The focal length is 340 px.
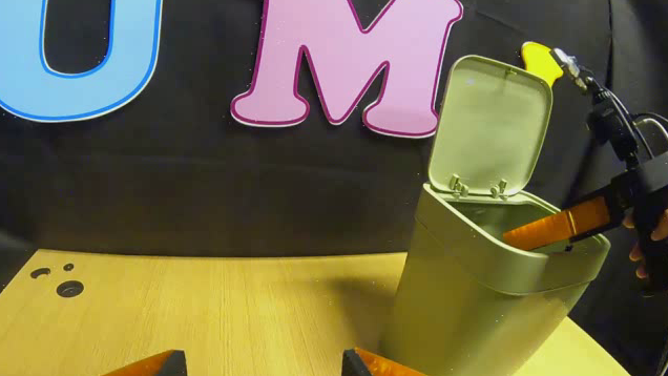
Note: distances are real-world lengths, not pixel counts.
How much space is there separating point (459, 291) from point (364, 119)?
0.324 metres

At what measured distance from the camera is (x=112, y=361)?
327mm

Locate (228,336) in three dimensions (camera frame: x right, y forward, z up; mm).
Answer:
(-148, 437, -252)

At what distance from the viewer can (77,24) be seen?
11.68 inches

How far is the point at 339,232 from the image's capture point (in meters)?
0.640

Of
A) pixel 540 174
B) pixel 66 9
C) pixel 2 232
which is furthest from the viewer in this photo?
pixel 540 174

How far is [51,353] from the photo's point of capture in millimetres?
294

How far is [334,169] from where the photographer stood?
0.557 meters

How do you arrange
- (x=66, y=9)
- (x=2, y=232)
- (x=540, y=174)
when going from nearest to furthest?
1. (x=66, y=9)
2. (x=2, y=232)
3. (x=540, y=174)

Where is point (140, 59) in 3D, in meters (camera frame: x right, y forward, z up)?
(-0.243, 0.361, 0.200)

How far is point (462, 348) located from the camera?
0.307 m

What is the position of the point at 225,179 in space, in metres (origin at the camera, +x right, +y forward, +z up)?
(-0.171, 0.513, 0.017)

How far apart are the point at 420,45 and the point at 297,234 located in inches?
17.05

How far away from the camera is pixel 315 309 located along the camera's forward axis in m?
0.538

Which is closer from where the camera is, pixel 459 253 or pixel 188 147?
pixel 459 253

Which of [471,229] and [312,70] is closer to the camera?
[471,229]

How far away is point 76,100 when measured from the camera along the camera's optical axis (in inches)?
13.69

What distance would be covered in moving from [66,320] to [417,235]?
548 millimetres

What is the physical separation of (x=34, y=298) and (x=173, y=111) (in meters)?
0.452

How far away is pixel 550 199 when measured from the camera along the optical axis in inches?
31.26

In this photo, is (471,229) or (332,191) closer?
(471,229)

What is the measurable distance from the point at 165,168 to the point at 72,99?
0.191 meters

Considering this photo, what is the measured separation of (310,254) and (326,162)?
0.229 metres
